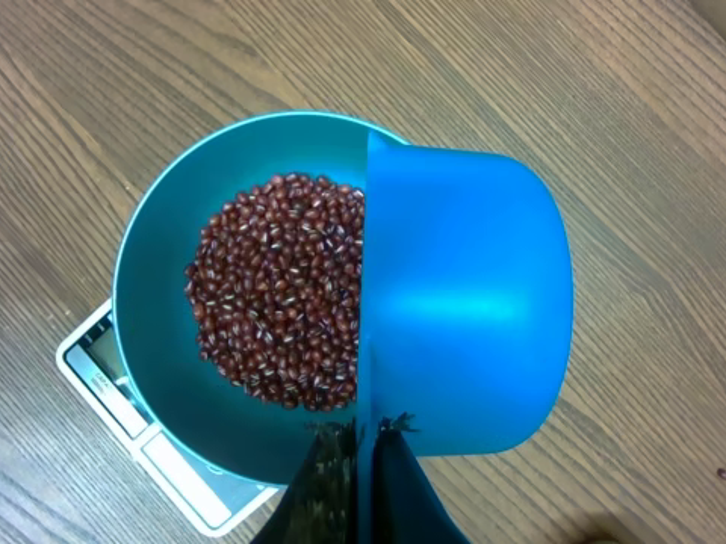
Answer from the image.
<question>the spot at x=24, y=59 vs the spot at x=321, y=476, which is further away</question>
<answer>The spot at x=24, y=59.</answer>
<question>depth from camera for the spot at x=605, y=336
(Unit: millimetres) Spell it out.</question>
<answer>Three hundred twenty-two millimetres.</answer>
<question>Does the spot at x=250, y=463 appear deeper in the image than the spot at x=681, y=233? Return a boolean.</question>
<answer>False</answer>
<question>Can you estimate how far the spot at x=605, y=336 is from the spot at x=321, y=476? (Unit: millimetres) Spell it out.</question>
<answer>Three hundred three millimetres.</answer>
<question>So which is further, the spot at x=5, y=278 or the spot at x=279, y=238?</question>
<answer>The spot at x=5, y=278.</answer>
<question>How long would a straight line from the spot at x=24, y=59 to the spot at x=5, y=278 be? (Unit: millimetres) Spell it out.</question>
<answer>One hundred forty-three millimetres.</answer>
